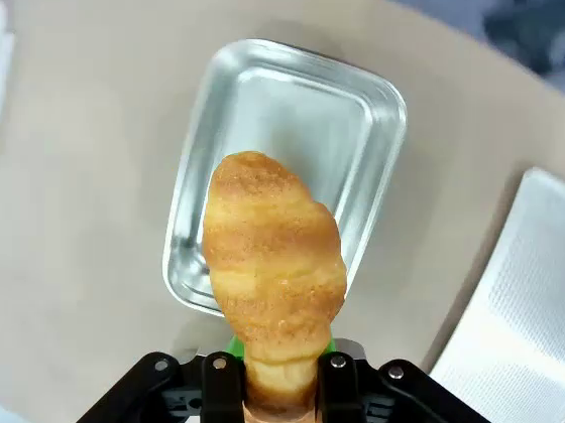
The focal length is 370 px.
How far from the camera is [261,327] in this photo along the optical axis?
10.1 cm

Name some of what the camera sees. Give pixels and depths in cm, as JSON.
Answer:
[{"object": "golden croissant-shaped bread", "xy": [272, 270], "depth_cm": 10.3}]

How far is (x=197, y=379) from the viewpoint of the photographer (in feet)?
0.319

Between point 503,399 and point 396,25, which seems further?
point 503,399

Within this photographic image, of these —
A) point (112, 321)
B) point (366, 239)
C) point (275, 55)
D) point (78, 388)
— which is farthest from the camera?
point (78, 388)

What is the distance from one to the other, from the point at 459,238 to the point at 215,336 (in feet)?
0.778

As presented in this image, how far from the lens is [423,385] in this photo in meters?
0.088

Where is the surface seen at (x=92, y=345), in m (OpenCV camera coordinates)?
(-0.199, 0.141, 0.329)

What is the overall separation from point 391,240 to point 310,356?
208mm

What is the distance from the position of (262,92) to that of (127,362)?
29.4cm

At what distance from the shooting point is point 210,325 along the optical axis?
1.041 feet

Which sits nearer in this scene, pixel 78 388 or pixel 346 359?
pixel 346 359

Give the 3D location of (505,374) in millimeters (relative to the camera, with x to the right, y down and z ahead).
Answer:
(258, 189, 337)

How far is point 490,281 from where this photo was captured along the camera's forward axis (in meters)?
0.302

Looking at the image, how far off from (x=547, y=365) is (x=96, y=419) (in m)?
0.477

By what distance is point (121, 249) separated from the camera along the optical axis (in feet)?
0.978

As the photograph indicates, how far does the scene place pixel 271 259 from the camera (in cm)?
10.3

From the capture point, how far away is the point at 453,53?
0.251 meters
